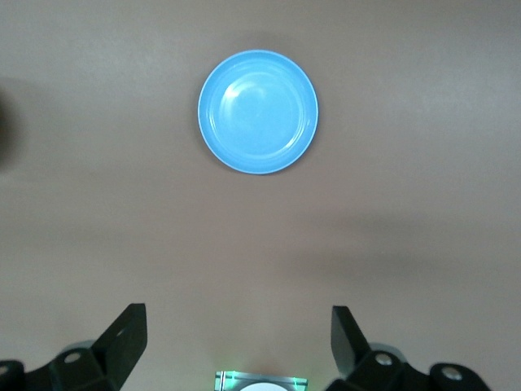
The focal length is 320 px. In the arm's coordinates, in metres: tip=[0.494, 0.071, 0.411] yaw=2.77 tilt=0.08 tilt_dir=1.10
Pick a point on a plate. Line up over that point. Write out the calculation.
Plate: at (258, 111)
Going straight down, the gripper lands at: (256, 184)
Gap right in the picture: about 0.005 m
Gap up in the picture: about 0.127 m
Picture right, in the arm's axes = (cos(yaw), sin(yaw)) = (cos(2.77), sin(2.77)) = (-0.932, 0.363)
Picture up, in the arm's axes = (-sin(yaw), cos(yaw)) = (-0.363, -0.932)
Move = gap right * picture right + gap up * picture up = 0.005 * (-0.932, 0.363) + 0.127 * (-0.363, -0.932) = (-0.051, -0.117) m
New position = tip + move = (0.494, 0.071) + (-0.051, -0.117) = (0.443, -0.046) m
Distance to move = sqrt((-0.051)^2 + (-0.117)^2) = 0.128 m
Lined up before moving (within 0.02 m)? 0.128 >= 0.02, so no
